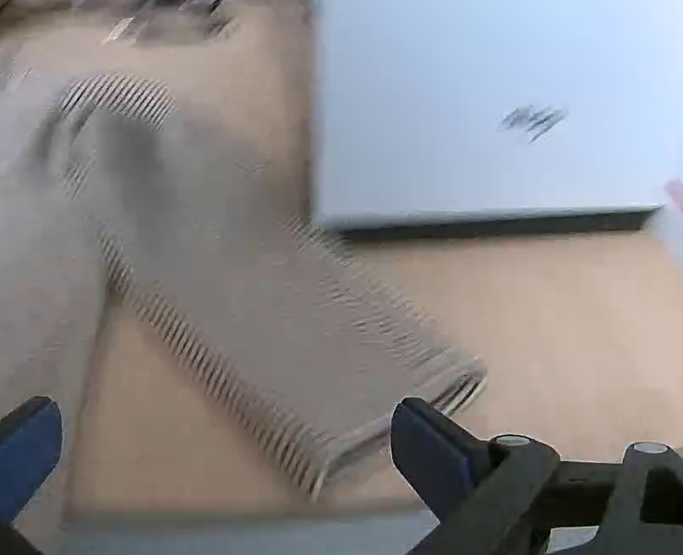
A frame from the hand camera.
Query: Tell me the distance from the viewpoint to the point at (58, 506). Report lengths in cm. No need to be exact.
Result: Approx. 22 cm
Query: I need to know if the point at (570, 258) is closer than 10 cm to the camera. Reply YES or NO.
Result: NO
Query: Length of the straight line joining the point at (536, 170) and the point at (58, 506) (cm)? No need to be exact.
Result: Approx. 26 cm
